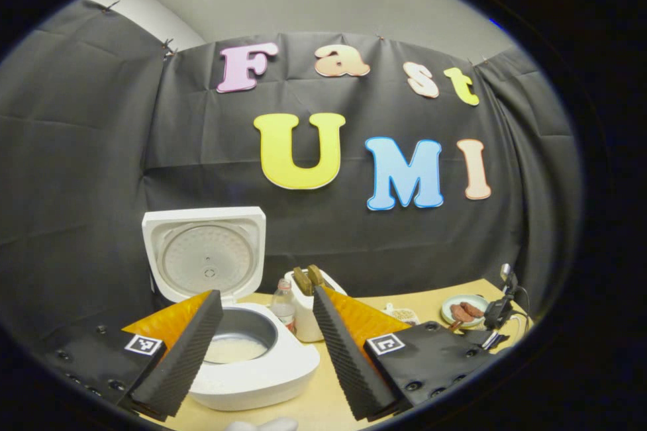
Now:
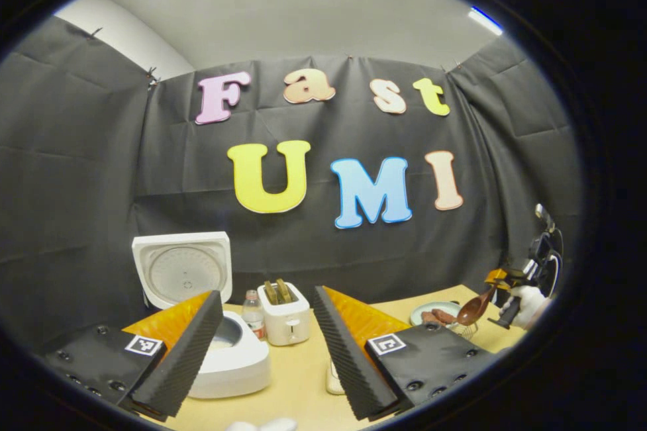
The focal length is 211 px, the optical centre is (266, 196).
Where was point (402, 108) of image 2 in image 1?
[435, 92]
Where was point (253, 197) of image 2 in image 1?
[282, 171]
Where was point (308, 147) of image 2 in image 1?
[343, 121]
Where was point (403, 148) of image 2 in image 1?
[437, 132]
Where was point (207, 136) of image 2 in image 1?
[230, 105]
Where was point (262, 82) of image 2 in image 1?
[291, 54]
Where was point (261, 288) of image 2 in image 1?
[289, 275]
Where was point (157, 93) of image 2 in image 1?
[173, 63]
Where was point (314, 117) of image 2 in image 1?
[348, 92]
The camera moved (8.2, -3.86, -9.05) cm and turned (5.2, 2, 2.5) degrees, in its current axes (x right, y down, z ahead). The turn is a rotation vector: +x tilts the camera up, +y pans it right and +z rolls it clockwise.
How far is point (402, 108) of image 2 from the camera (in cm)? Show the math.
Same point in image 1: (435, 92)
Lens distortion: too large to triangulate
Depth ≈ 84.1 cm
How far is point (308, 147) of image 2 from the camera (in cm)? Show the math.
Same point in image 1: (343, 121)
Lens distortion: too large to triangulate
Depth ≈ 89.2 cm
